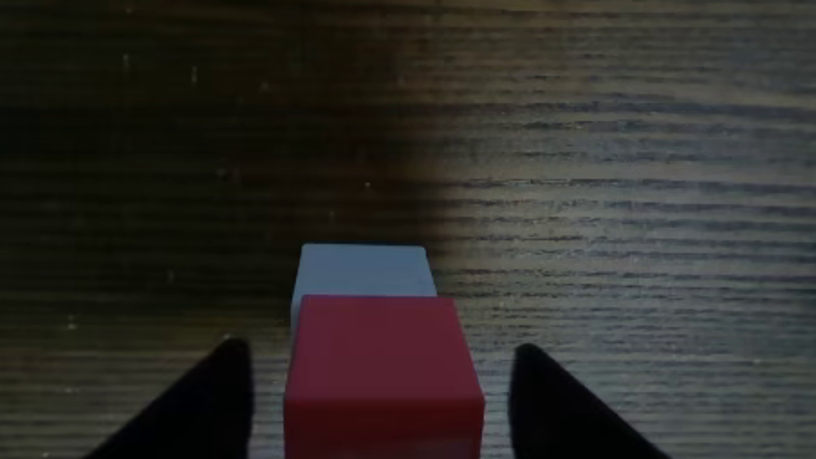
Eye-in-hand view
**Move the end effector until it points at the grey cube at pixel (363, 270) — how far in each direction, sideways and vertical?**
Left: 4 millimeters / up: 6 millimeters.

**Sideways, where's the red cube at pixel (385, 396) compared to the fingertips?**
Right: 2 millimeters.

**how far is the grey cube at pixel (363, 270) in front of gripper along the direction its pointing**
21 millimeters.

